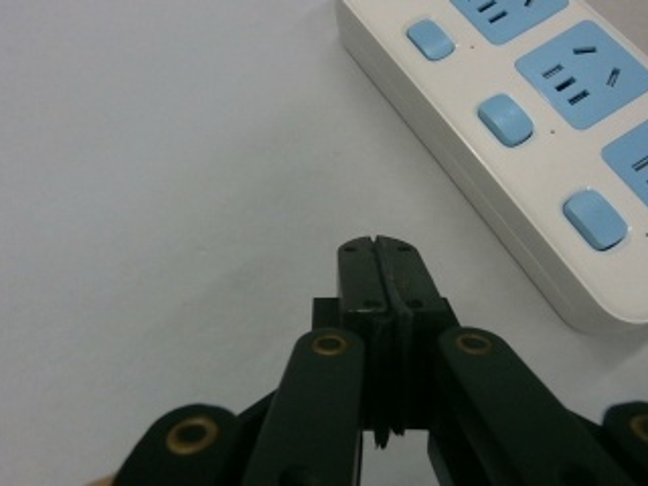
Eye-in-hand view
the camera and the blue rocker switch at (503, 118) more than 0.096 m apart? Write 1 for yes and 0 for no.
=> 1
